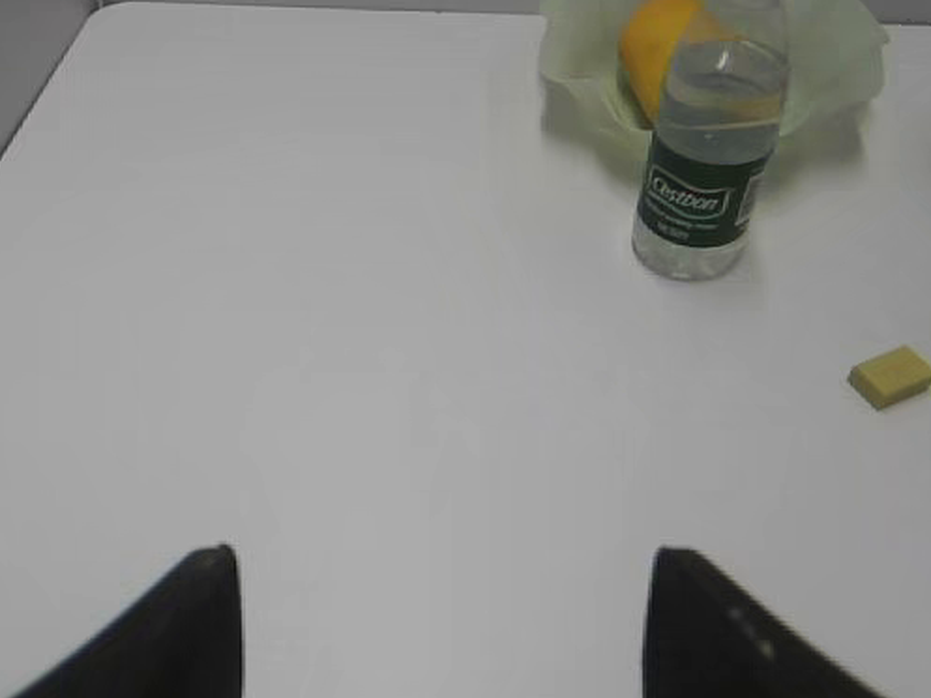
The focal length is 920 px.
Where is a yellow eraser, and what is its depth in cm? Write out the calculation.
Pixel: (900, 373)
Edges: (859, 391), (926, 363)
Span in the image = sqrt((926 - 859)**2 + (391 - 363)**2) = 73 px
Actual span ~ 3.4 cm
Depth = focal length * actual span / span in the image = 920 * 3.4 / 73 = 42.8 cm
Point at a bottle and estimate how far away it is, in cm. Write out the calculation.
Pixel: (729, 72)
Edges: (662, 99), (777, 125)
Span in the image = sqrt((777 - 662)**2 + (125 - 99)**2) = 118 px
Actual span ~ 5.4 cm
Depth = focal length * actual span / span in the image = 920 * 5.4 / 118 = 42.1 cm
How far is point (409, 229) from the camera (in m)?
0.53
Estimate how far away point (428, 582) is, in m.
0.38
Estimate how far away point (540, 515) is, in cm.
39.8
